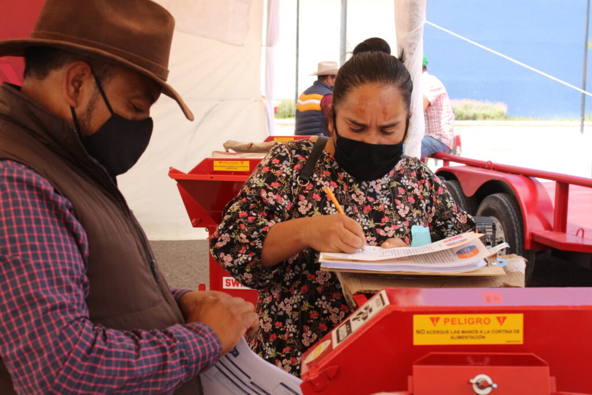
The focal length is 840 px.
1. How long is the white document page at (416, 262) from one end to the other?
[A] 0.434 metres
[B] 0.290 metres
B
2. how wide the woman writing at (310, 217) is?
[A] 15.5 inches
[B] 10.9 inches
A
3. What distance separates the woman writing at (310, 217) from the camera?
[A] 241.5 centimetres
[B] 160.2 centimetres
B
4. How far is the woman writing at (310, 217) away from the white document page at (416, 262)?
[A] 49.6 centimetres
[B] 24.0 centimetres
B
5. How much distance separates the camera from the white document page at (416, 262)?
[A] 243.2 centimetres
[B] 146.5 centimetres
B
